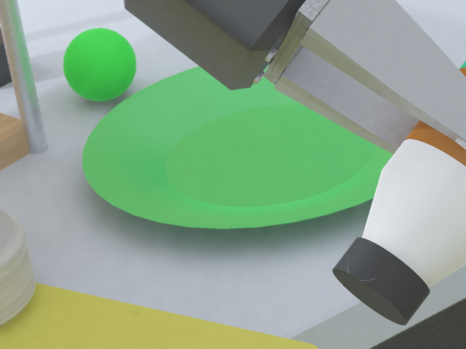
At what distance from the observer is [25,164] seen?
106.0 centimetres

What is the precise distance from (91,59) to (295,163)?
0.142m

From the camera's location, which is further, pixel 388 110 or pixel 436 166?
pixel 388 110

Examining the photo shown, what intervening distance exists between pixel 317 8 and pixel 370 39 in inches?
0.81

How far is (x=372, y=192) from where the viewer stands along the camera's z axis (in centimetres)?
95.2

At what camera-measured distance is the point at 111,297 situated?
3.059ft

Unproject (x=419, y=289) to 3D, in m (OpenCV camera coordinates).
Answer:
(0.060, 0.037, 0.658)

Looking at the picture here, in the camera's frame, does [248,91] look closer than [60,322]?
No

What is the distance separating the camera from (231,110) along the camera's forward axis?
3.511 ft

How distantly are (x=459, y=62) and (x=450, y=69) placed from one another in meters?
0.451

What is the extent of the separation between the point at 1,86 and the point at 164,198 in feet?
0.645

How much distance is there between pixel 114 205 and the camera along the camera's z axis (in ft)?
3.196

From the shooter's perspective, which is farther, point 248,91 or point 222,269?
point 248,91

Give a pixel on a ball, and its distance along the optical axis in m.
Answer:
(100, 64), 1.087 m

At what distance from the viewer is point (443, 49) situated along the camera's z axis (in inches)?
43.71

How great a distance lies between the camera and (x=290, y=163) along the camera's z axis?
1.012 meters

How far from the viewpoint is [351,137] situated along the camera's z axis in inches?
40.45

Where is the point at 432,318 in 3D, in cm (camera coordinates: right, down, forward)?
(18.2, 13.1, 185.7)
